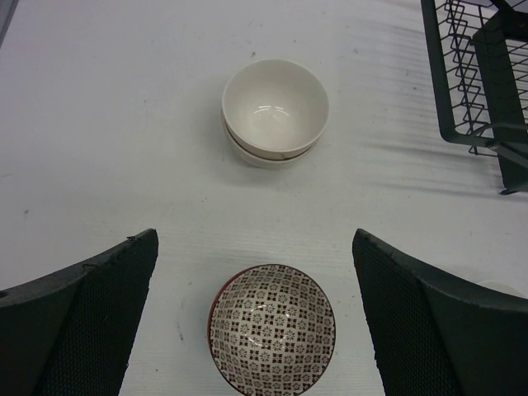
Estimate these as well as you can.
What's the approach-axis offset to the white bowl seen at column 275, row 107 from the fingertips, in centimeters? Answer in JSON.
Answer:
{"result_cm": 28.0}
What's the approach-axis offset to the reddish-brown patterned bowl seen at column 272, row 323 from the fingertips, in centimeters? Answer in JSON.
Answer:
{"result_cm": 4.8}
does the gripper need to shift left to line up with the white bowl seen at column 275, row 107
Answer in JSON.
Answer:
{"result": false}
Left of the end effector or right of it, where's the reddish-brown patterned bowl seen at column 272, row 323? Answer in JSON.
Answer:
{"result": "right"}
